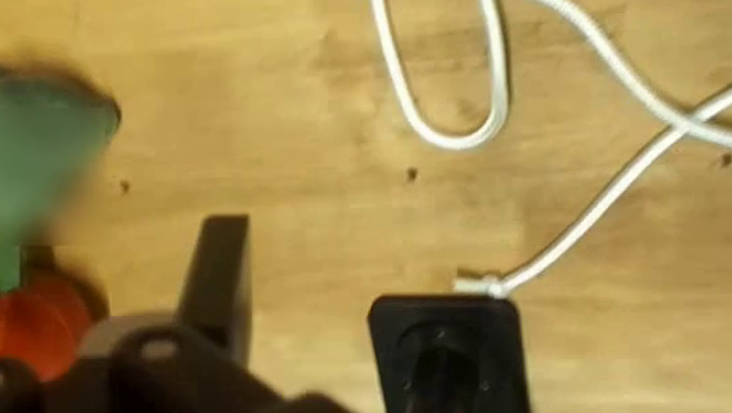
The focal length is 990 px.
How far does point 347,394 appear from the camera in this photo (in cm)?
55.3

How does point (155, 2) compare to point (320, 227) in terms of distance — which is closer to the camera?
point (155, 2)

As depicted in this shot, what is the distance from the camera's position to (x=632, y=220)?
18.04 inches

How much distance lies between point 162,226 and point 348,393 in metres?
0.137

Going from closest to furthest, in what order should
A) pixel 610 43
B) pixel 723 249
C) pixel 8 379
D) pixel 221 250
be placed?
pixel 8 379 < pixel 221 250 < pixel 610 43 < pixel 723 249

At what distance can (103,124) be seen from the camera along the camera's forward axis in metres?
0.494

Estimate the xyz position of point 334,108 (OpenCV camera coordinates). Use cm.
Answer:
(-1.5, -4.6, 46.3)

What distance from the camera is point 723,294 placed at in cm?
46.8

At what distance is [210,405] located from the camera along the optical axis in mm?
106

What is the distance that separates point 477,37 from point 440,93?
0.109ft

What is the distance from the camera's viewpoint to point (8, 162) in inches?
19.85

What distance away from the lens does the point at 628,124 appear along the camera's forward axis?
0.434m

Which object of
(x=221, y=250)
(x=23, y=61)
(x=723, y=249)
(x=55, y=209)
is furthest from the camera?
(x=55, y=209)

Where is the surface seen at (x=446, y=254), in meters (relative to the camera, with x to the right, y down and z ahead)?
(0.039, 0.023, 0.491)

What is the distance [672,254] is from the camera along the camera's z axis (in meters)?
0.463

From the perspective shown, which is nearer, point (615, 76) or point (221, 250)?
point (221, 250)

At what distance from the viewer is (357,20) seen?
0.437 meters

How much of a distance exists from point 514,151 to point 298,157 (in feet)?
0.343

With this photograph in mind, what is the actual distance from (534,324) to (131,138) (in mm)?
223

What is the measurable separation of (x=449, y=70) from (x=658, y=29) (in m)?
0.090

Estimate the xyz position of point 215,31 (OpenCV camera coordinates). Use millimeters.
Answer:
(-71, -82, 456)

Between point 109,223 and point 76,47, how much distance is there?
102 millimetres

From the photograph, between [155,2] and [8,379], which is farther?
[155,2]
